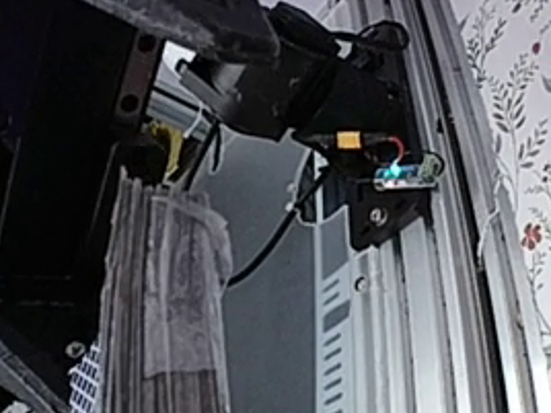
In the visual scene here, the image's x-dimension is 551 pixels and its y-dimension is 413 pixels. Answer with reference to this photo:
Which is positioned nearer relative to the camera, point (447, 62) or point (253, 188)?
point (447, 62)

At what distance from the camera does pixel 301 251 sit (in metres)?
0.554

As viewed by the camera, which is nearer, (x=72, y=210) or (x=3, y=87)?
(x=3, y=87)

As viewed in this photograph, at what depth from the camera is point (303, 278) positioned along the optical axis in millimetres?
536

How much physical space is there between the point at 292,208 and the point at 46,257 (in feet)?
1.237

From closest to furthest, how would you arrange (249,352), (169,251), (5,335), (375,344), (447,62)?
(169,251)
(5,335)
(375,344)
(447,62)
(249,352)

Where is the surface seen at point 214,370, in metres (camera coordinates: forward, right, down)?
(0.096, -0.008, 0.023)

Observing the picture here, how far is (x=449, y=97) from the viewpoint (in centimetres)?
47.1

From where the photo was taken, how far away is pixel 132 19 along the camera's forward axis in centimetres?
12.9

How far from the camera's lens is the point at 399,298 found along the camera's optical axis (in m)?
0.437

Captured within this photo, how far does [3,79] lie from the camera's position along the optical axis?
0.572 ft

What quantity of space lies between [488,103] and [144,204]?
35.3 cm

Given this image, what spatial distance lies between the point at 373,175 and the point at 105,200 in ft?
0.963

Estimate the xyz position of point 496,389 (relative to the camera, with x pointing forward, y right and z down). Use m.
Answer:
(0.348, 0.117, 0.095)

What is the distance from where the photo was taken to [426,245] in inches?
17.08

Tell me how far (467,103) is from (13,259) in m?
0.331

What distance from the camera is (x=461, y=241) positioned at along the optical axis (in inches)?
16.11

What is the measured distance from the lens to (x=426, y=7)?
21.22 inches

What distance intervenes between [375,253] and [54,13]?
13.03 inches

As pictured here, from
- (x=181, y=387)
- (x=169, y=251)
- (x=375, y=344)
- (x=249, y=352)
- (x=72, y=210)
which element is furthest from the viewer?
(x=249, y=352)

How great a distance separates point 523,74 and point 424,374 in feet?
0.621

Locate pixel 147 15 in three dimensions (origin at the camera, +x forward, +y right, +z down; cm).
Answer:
(12.6, -2.4, -3.6)
